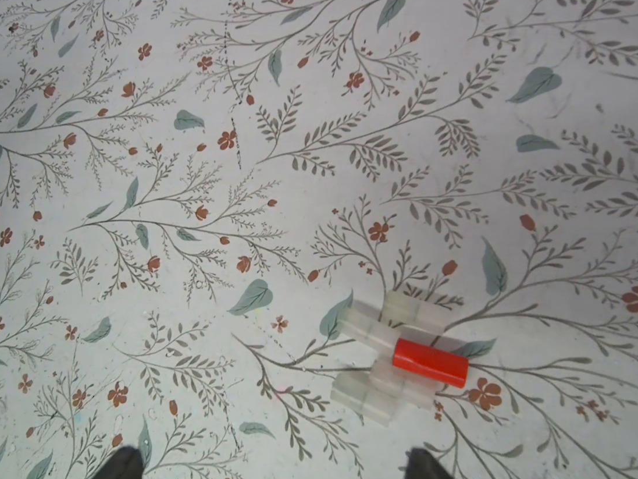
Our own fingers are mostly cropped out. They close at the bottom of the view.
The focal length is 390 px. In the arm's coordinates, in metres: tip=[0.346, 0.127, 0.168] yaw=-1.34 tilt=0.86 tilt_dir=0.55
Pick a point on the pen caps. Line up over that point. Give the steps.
Pen caps: at (431, 364)
Going straight down, the gripper lands at: (357, 424)
Gap right in the image ~ 0.044 m
Gap up in the image ~ 0.030 m
Image right, in the arm's axes = (cos(yaw), sin(yaw)) = (cos(-1.34), sin(-1.34)) = (0.229, -0.973)
Image up, in the arm's axes = (-sin(yaw), cos(yaw)) = (0.973, 0.229)
Move = gap right * image right + gap up * image up = 0.044 * (0.229, -0.973) + 0.030 * (0.973, 0.229) = (0.039, -0.036) m
New position = tip + move = (0.346, 0.127) + (0.039, -0.036) = (0.385, 0.091) m
Distance to move = sqrt(0.039**2 + (-0.036)**2) = 0.053 m
Already lined up (within 0.02 m)? 0.053 >= 0.02, so no
